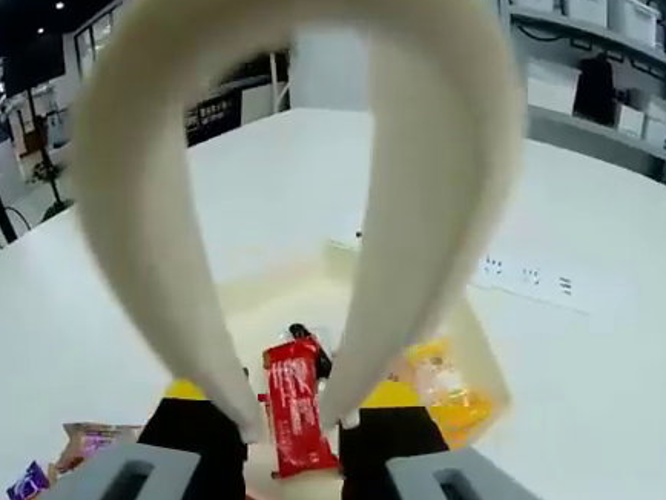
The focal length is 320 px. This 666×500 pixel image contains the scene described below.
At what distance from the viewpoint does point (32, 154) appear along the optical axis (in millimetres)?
2703

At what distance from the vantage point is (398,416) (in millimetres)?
80

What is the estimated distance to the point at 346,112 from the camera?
85.1cm

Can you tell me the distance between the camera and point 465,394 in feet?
0.577

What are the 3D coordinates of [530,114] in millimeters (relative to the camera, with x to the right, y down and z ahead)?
(1242, -781, 1588)

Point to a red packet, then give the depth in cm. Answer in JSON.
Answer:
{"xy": [296, 402], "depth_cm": 16.4}

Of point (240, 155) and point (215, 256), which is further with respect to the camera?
point (240, 155)

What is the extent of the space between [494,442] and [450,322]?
96 millimetres

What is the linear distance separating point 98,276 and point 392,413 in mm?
338

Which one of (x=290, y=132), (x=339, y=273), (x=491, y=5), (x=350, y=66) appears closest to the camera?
(x=339, y=273)

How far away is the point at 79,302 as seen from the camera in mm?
249

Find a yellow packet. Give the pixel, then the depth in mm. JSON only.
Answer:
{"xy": [444, 391], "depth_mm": 184}

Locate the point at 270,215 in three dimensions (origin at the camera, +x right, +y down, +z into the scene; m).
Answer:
(-0.075, -0.042, 0.388)

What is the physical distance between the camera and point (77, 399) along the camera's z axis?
168mm

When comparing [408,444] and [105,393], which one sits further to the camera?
[105,393]

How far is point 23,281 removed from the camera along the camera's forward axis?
26.3 centimetres

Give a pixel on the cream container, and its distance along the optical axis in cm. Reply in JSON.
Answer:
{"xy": [272, 302], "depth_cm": 25.7}

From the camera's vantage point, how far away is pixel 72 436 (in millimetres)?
133

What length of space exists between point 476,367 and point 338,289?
0.130 m

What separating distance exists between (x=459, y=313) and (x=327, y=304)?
0.104 meters
